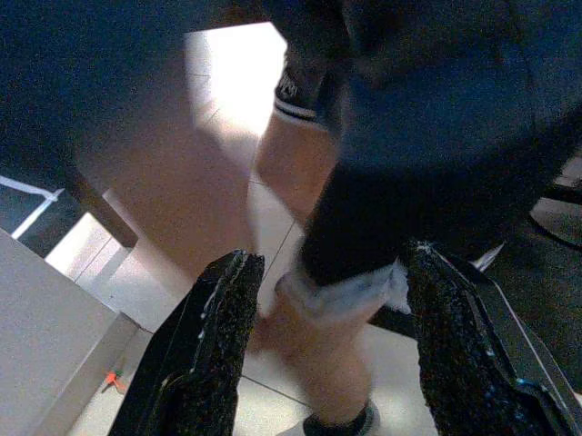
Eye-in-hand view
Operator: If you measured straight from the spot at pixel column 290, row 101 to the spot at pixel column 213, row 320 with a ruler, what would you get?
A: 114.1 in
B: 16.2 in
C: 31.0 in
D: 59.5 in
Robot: B: 16.2 in
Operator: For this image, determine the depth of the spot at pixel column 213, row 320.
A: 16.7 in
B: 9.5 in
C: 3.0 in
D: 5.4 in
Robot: C: 3.0 in
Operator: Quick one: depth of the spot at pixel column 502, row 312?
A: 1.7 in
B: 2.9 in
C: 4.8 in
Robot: B: 2.9 in
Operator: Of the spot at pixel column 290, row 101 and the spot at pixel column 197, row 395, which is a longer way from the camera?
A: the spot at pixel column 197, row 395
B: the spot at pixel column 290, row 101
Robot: B: the spot at pixel column 290, row 101
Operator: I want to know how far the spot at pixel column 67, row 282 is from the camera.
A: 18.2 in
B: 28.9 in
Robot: B: 28.9 in
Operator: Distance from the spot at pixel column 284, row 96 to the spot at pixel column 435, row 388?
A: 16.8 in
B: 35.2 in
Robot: A: 16.8 in
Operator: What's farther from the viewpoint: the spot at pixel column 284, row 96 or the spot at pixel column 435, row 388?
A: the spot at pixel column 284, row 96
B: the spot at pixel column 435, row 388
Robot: A: the spot at pixel column 284, row 96
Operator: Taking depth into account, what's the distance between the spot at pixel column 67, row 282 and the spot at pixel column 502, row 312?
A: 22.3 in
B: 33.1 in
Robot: B: 33.1 in
